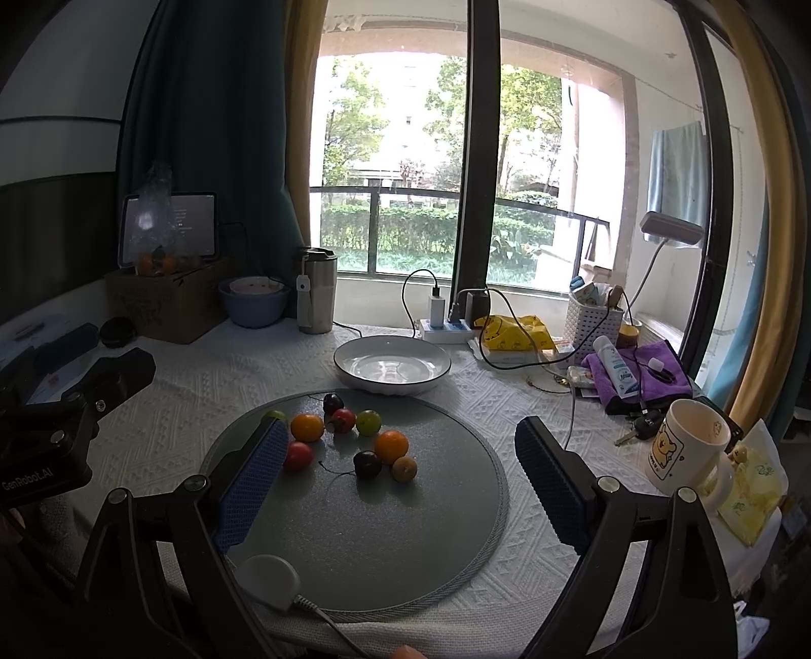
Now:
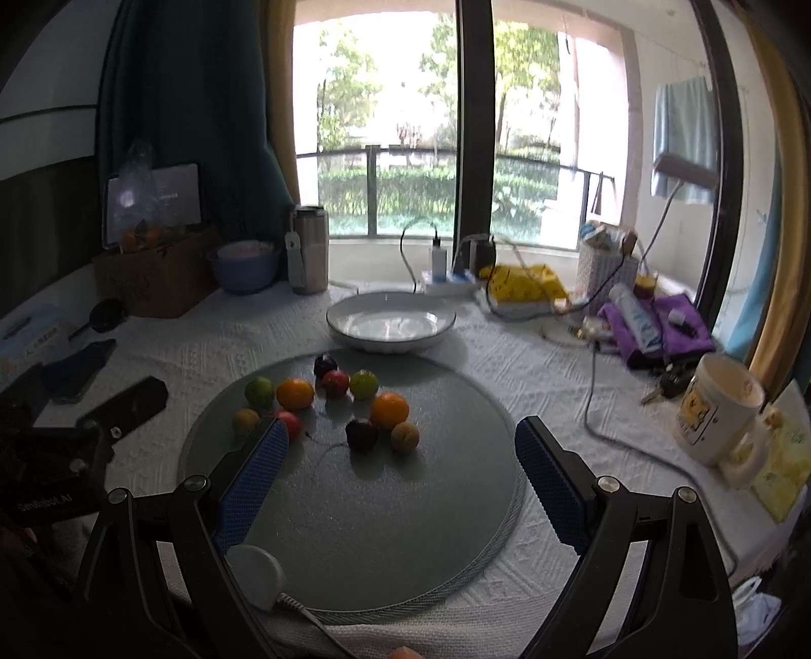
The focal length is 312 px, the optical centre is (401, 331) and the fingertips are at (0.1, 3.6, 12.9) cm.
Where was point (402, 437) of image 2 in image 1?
[402, 469]
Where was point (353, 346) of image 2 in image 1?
[357, 386]
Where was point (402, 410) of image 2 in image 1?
[402, 446]
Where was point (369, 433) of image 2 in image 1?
[374, 464]
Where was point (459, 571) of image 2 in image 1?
[449, 580]
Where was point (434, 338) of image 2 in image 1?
[431, 383]
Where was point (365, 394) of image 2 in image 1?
[370, 431]
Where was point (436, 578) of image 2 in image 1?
[429, 586]
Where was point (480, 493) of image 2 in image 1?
[468, 518]
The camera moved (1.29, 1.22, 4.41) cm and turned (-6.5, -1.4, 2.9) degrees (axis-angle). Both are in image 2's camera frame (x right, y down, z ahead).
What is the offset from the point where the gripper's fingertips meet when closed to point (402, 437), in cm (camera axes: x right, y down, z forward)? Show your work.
Same point in image 1: (402, 469)
Lens distortion: too large to triangulate
Depth by eye ≈ 23.9 cm
Right of the camera ≈ 0.1 cm
Down from the camera ≈ 8.5 cm
From the fingertips = (right, down, depth) − fingertips = (0.1, 8.5, 23.9) − (0.1, 3.6, 12.9) = (0.0, 4.9, 11.0) cm
Between the fingers? no
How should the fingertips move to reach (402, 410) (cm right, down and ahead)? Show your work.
Same point in image 1: (402, 446)
Lens distortion: too large to triangulate
Depth by eye ≈ 26.1 cm
Right of the camera ≈ 0.1 cm
Down from the camera ≈ 6.8 cm
From the fingertips = (right, down, depth) − fingertips = (0.1, 6.8, 26.1) − (0.1, 3.6, 12.9) = (0.0, 3.2, 13.2) cm
Between the fingers? no
